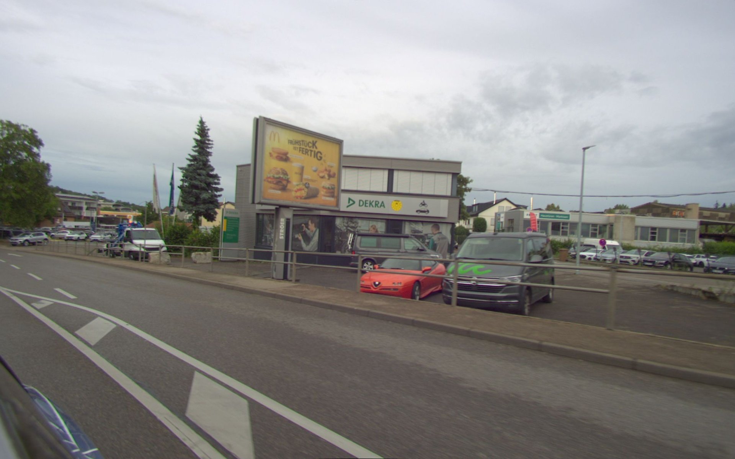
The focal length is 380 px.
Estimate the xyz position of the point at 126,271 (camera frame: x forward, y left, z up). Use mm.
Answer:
(16111, 9944, -1788)

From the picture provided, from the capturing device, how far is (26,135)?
2014 inches

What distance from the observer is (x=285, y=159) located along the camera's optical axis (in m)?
13.3

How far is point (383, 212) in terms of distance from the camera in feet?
72.3

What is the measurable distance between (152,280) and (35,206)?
53.1m

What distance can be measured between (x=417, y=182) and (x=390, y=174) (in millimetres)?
1677

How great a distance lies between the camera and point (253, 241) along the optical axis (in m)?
27.3

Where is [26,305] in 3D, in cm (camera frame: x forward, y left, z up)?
(814, 714, -160)

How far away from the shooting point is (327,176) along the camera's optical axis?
14.8 metres

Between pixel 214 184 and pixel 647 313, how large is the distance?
32.2m

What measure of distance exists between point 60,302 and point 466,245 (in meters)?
9.52

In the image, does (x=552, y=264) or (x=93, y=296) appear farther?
(x=93, y=296)

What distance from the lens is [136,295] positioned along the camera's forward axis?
926cm

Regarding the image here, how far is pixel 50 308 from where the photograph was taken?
774 centimetres

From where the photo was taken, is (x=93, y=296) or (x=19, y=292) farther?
(x=19, y=292)

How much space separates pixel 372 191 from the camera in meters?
22.2

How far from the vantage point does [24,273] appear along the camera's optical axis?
598 inches

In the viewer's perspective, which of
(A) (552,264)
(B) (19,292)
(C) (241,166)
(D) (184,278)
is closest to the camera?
(A) (552,264)

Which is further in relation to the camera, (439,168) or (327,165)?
(439,168)

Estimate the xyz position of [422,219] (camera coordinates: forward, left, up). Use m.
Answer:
(22.25, -3.55, 0.50)

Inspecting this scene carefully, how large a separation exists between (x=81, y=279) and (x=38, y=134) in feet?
179

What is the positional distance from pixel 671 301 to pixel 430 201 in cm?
1272

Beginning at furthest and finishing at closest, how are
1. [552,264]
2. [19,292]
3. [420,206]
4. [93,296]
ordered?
[420,206] → [19,292] → [93,296] → [552,264]
